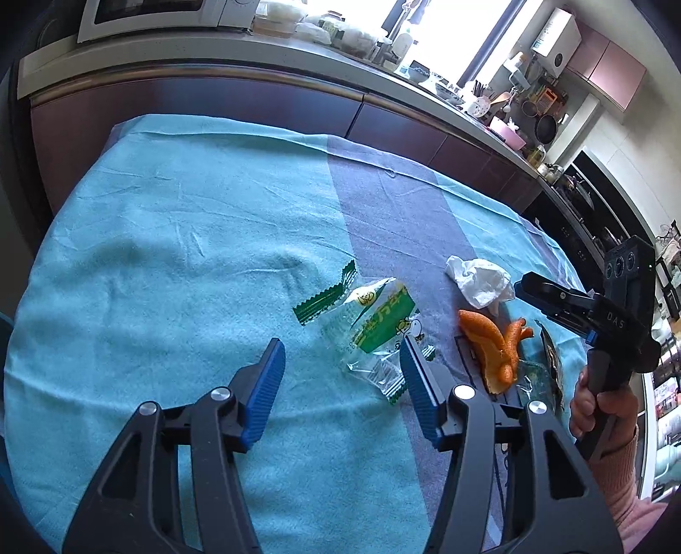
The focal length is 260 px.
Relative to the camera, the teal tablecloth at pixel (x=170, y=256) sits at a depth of 13 cm.
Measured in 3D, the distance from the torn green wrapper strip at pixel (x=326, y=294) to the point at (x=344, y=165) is 18 cm.
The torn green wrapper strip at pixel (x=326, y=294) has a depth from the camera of 13 cm.
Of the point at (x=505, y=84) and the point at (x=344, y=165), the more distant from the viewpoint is the point at (x=505, y=84).
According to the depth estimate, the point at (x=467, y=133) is 71 cm from the camera.
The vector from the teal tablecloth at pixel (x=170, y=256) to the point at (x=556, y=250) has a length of 75 cm.
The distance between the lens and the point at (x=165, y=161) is 16 cm.
